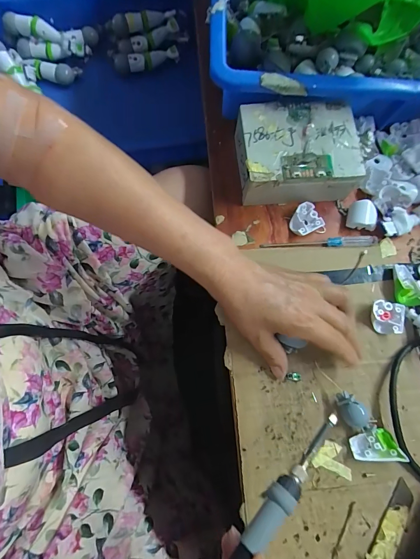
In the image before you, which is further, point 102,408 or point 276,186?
point 102,408

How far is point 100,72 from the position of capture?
66.3 cm

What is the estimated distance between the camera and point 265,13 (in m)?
0.390

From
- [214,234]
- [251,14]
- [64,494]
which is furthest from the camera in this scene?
[251,14]

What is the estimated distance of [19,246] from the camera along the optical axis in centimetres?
35.5

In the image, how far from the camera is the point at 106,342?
45.8 cm

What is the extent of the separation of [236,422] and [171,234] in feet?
0.622

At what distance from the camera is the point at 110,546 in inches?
13.33

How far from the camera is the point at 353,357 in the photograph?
294 millimetres

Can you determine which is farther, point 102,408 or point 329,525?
point 102,408

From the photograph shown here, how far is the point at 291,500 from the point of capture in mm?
230

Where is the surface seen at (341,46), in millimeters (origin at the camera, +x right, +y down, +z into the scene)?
(146, -258, 354)

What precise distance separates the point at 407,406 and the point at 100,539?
345 millimetres

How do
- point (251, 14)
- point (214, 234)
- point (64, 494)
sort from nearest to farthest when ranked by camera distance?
1. point (214, 234)
2. point (64, 494)
3. point (251, 14)

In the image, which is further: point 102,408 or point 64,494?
point 102,408

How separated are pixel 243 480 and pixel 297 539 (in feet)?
0.216

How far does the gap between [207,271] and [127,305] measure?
0.226 m

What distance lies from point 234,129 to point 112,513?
460 millimetres

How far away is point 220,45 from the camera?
32.0cm

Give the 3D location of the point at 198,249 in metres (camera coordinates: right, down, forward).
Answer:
(-0.009, -0.024, 0.263)

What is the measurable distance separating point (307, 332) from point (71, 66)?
0.695 m

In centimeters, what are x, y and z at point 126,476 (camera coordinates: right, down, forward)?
(-10.5, 24.8, 40.3)

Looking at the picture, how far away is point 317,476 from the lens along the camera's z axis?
0.296 m
